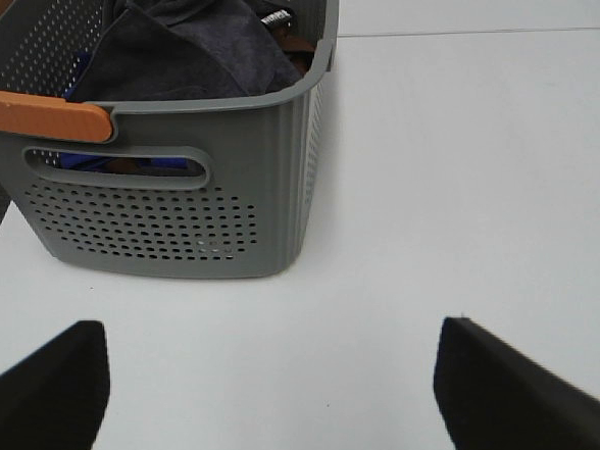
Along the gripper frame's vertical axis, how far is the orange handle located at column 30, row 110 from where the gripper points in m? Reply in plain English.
The up/down move of the end effector in its own frame that lines it up with the orange handle located at column 30, row 110 is 0.029 m up.
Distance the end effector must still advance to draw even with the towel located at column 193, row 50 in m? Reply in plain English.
Looking down the gripper's axis, the fingertips are behind the towel located at column 193, row 50 by 0.387 m.
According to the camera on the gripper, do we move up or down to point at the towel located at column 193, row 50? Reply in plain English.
To line up on the towel located at column 193, row 50, the camera view shows the gripper should go up.
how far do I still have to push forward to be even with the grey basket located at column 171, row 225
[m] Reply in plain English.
Measured along the approach axis, the fingertips are short of the grey basket located at column 171, row 225 by 0.249 m.
